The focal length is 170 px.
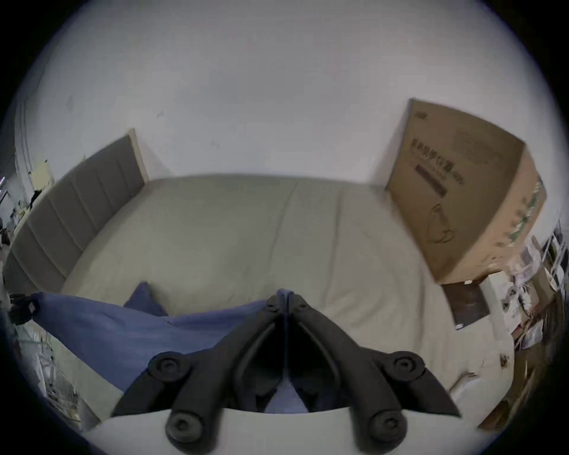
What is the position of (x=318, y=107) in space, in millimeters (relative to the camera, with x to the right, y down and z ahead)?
(147, -515, 594)

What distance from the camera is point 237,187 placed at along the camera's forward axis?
733 millimetres

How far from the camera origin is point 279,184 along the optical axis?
74.9 cm

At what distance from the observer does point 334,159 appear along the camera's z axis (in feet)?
2.46

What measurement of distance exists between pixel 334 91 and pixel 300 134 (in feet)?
0.83

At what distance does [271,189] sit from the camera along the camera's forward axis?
2.348ft

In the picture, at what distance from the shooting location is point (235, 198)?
659 millimetres

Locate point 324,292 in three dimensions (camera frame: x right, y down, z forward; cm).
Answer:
(9.5, 15.5, 37.7)

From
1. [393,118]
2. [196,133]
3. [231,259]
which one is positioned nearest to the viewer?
[231,259]

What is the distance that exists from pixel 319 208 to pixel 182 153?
80.2 centimetres

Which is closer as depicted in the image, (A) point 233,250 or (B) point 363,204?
(A) point 233,250

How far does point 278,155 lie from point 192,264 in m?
0.61

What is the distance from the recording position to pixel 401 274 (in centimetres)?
40.4

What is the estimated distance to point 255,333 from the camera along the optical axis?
0.07 metres

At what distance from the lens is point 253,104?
605 millimetres

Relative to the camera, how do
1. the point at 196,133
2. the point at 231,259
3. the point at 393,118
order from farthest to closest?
the point at 196,133, the point at 393,118, the point at 231,259

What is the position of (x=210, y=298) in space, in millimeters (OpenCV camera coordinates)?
(-177, 169, 355)

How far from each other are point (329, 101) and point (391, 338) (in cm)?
84.0

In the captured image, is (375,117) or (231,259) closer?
(231,259)

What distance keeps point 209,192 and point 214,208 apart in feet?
0.46

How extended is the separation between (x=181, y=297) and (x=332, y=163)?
2.654 ft

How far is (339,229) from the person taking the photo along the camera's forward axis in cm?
53.8
